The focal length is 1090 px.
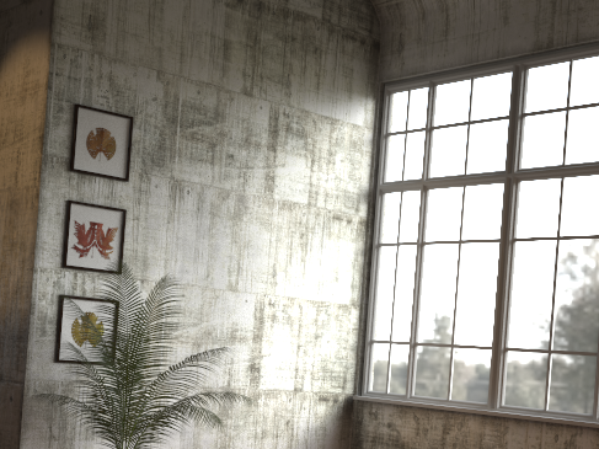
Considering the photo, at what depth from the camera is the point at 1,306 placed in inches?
387

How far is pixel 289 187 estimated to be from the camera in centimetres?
1117

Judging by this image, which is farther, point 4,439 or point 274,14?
point 274,14

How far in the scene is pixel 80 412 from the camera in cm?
961

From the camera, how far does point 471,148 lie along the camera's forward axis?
10.8 m

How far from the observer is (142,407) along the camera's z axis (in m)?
9.05

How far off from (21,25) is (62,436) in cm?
364

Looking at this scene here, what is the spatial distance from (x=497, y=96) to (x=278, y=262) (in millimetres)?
2705

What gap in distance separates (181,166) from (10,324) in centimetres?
211

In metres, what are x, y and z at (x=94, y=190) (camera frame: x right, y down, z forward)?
(-1.78, -0.28, 9.82)

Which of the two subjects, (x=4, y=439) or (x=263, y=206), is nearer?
(x=4, y=439)

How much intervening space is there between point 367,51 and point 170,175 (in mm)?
2852

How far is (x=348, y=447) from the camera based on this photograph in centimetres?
1150

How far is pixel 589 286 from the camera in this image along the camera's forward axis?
947cm

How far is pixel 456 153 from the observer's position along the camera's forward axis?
10997 millimetres

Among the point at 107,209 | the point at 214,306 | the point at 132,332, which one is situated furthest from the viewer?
the point at 214,306

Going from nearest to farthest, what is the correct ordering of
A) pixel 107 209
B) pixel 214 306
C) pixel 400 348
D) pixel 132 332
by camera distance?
pixel 132 332 → pixel 107 209 → pixel 214 306 → pixel 400 348

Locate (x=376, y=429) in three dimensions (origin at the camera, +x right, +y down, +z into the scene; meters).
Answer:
(0.80, 2.14, 11.24)

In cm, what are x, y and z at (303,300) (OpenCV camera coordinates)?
(4, 78, 1121)

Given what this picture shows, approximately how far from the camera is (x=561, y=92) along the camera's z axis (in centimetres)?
1005

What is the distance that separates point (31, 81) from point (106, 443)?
3199 mm

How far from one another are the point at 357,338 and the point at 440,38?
3.23 metres

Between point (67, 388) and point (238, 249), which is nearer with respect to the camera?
point (67, 388)
